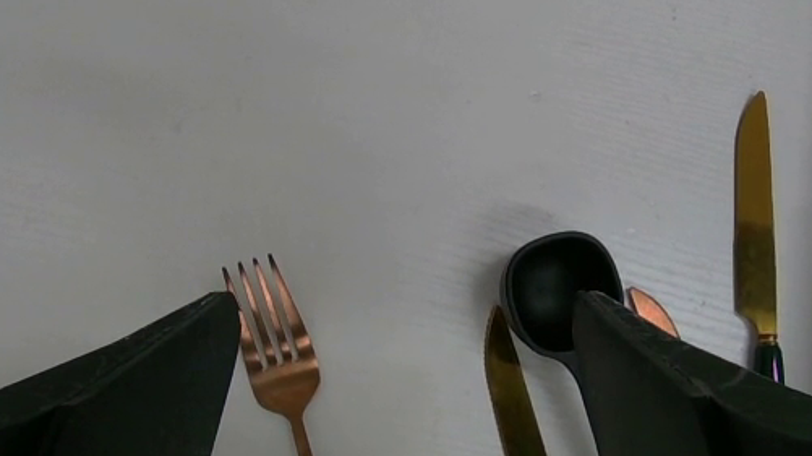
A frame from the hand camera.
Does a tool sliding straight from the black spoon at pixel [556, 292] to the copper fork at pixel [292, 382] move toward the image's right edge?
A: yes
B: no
B
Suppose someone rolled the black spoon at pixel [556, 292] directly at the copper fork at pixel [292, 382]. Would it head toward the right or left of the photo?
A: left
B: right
A
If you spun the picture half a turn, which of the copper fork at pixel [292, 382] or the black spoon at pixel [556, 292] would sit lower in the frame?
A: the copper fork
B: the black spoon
B
